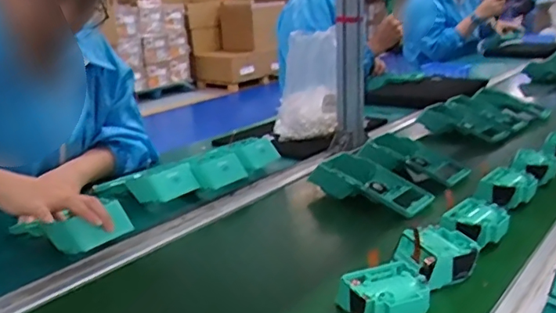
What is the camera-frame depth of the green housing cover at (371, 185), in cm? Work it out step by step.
Edges: (316, 168), (434, 200)
Actual span across the view ~ 19.4 cm
Span in the image = sqrt((434 - 316)**2 + (200 - 168)**2) = 122 px
Focal length ~ 530 px
Depth = focal length * actual span / span in the image = 530 * 19.4 / 122 = 84.3 cm
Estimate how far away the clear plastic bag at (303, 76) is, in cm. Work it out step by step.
Edges: (301, 30), (300, 140)
Actual span across the view ~ 23.3 cm
Span in the image = sqrt((301 - 300)**2 + (140 - 30)**2) = 110 px
Depth = focal length * actual span / span in the image = 530 * 23.3 / 110 = 112.3 cm
